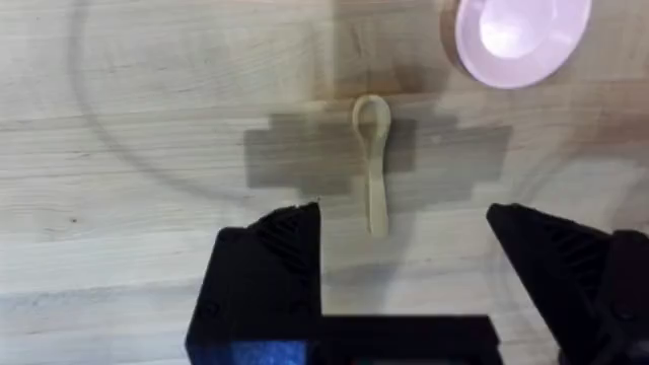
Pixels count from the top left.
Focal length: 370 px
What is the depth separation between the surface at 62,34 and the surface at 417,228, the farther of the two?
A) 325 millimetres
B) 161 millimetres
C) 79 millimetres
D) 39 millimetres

C) 79 millimetres

